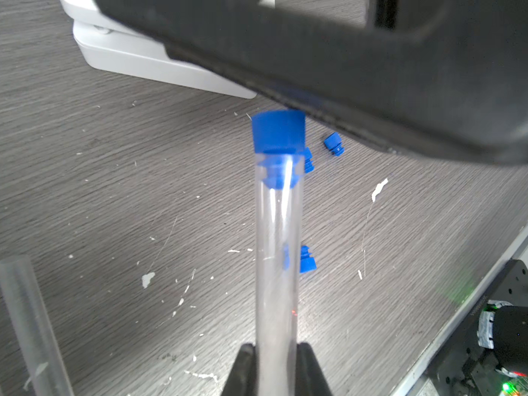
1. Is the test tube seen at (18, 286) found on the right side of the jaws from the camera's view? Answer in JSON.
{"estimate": false}
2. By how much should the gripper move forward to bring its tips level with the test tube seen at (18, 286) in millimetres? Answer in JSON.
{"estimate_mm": 59}
